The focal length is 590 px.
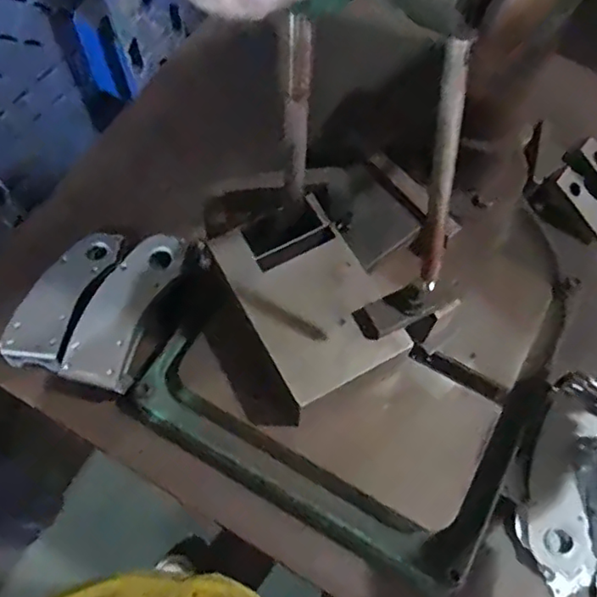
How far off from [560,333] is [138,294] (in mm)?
455

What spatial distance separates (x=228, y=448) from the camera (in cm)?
58.8

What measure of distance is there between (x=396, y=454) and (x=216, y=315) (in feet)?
0.729

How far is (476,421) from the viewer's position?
22.36 inches

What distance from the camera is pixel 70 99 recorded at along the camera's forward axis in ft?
3.398

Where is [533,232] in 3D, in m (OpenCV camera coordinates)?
(0.276, -0.077, 0.695)

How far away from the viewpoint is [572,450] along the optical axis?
1.970 ft

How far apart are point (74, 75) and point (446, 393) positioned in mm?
837

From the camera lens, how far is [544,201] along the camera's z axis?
78.4 cm

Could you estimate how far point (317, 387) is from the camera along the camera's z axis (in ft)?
1.668

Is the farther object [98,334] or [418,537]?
[98,334]

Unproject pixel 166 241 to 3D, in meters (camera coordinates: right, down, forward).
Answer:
(-0.142, -0.062, 0.638)

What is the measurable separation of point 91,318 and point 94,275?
9.4 cm

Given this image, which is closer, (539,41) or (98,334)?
(539,41)

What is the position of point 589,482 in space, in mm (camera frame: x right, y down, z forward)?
(283, 178, 581)

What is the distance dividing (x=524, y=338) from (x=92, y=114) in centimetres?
85.9

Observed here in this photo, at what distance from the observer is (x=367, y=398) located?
586 mm

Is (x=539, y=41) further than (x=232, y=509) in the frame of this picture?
No

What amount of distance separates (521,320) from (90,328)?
446 millimetres

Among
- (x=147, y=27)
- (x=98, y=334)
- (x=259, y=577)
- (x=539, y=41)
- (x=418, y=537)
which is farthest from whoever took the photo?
(x=259, y=577)

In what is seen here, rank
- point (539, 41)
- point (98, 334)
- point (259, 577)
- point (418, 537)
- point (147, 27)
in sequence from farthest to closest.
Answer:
point (259, 577), point (147, 27), point (98, 334), point (418, 537), point (539, 41)

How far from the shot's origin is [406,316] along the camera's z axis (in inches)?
20.18

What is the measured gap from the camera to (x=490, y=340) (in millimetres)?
608
